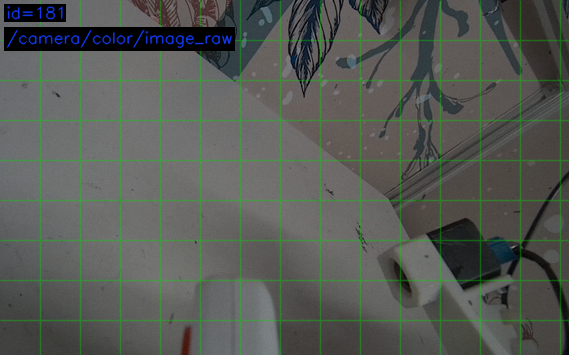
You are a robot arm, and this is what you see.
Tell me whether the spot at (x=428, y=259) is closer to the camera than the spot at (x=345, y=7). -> yes
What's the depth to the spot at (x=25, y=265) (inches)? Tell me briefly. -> About 6.3 inches from the camera.
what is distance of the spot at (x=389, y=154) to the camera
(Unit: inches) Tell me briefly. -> Looks like 34.4 inches.
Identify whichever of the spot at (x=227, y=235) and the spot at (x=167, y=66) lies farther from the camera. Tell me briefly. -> Probably the spot at (x=167, y=66).
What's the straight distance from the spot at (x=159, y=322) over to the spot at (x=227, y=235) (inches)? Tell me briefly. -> About 4.7 inches apart.
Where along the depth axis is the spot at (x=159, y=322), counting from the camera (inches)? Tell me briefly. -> The camera is 8.1 inches from the spot at (x=159, y=322).
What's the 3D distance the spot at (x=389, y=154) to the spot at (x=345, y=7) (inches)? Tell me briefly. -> Best guess: 14.8 inches.
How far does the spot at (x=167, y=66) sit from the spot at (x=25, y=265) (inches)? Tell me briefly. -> It comes to 12.6 inches.
